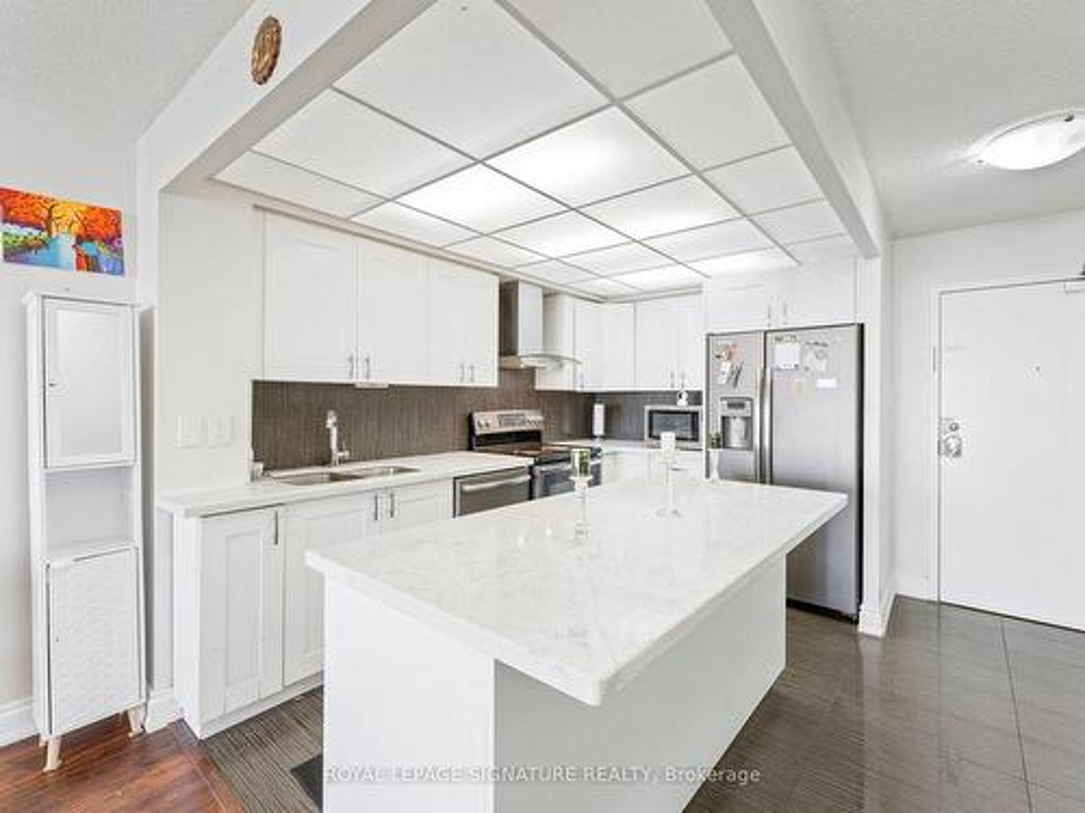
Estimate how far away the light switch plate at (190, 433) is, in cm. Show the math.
Edge pixels: (190, 415), (190, 448)
Real span ~ 14.2 cm
Span in pixels = 448 - 415 = 33 px
Focal length ~ 520 px
Depth = focal length * real span / span in pixels = 520 * 14.2 / 33 = 223.8 cm
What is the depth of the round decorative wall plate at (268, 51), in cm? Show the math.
Edge pixels: (274, 16), (257, 85)
Real span ~ 19.8 cm
Span in pixels = sqrt((274 - 257)**2 + (85 - 16)**2) = 71 px
Depth = focal length * real span / span in pixels = 520 * 19.8 / 71 = 145.0 cm
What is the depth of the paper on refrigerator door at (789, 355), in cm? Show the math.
Edge pixels: (787, 339), (787, 370)
Real span ~ 20.2 cm
Span in pixels = 370 - 339 = 31 px
Depth = focal length * real span / span in pixels = 520 * 20.2 / 31 = 338.8 cm
